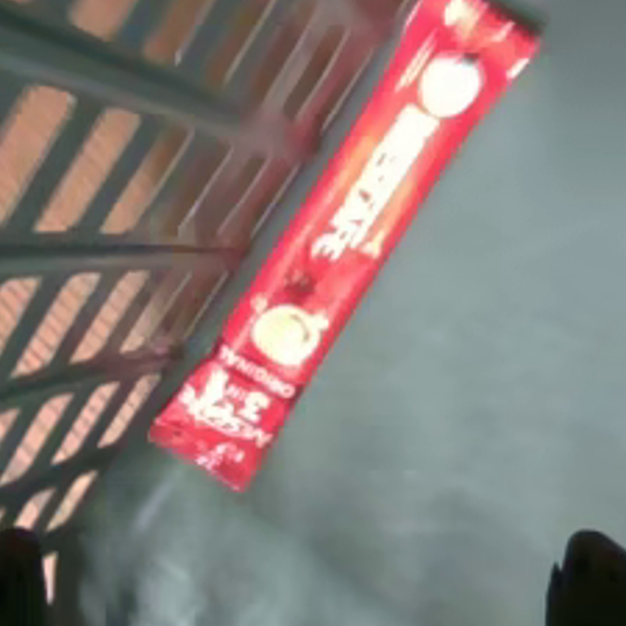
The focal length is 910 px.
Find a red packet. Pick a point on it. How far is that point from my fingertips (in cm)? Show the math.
Where the fingertips would meet: at (281, 578), depth ≈ 9.5 cm
Red packet: at (466, 48), depth ≈ 25.2 cm
Forward = object depth − fingertip depth = 25.2 − 9.5 = 15.7 cm
Right of the fingertips ≈ 5.0 cm
Down from the fingertips ≈ -9.2 cm
Distance = √(forward² + right² + down²) = √(15.7² + 5.0² + (-9.2)²) = 18.9 cm
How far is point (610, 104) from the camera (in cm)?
24.8
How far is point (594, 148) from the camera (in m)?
0.250
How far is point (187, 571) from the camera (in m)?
0.287
